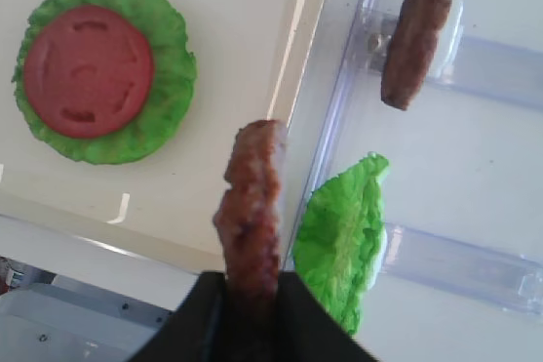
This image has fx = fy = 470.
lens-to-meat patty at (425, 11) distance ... 21.4 cm.
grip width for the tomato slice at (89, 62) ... 8.2 cm.
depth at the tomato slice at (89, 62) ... 30.2 cm.
